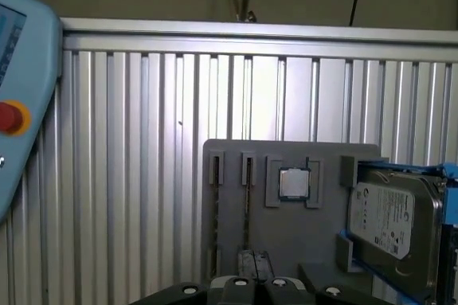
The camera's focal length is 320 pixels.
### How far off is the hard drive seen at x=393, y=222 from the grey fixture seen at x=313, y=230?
108 millimeters.

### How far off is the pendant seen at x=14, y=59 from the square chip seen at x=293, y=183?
325 millimeters.

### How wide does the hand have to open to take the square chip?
33 millimeters.

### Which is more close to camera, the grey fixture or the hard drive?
The hard drive.

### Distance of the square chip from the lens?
354 millimeters.

